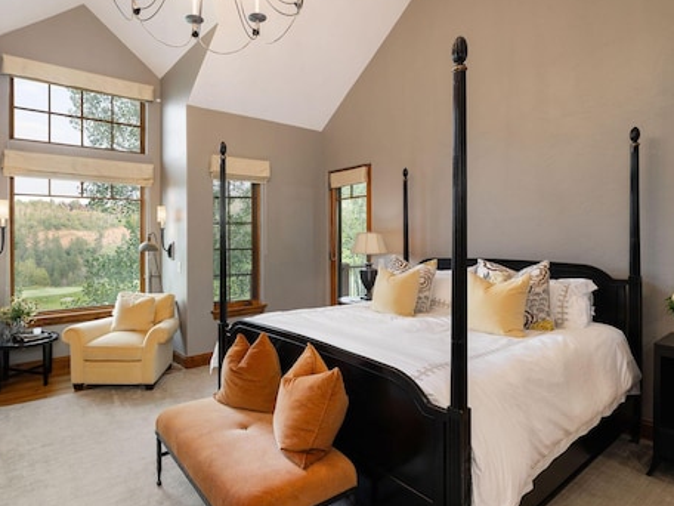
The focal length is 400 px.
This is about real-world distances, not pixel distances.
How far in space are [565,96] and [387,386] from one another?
283 cm

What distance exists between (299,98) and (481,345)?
3.66 meters

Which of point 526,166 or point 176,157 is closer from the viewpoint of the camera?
point 526,166

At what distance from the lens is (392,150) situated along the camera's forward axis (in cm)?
461

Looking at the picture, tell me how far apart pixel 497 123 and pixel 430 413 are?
2935mm

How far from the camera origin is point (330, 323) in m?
2.84

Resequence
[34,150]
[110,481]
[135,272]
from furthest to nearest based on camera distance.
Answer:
[135,272] → [34,150] → [110,481]

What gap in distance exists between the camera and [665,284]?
3088mm

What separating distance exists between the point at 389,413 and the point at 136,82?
4.61 m

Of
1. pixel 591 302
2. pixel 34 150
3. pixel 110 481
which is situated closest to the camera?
pixel 110 481

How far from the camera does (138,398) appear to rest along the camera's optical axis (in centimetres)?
340

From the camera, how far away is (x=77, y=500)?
205cm

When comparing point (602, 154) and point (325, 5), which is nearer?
point (602, 154)

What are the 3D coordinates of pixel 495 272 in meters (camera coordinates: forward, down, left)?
(3.22, 0.15, -1.16)

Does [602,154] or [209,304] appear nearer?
[602,154]

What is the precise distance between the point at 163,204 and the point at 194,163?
82 centimetres

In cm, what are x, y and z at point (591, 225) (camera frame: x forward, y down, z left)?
(334, -21, -189)

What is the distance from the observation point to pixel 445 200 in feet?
13.6

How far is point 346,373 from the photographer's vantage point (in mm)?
2151

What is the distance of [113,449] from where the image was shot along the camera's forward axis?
8.45ft

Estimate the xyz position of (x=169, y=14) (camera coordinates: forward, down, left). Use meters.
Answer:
(3.77, -2.36, 1.67)

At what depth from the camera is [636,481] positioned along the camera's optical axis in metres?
2.64

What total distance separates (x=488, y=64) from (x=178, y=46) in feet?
10.3
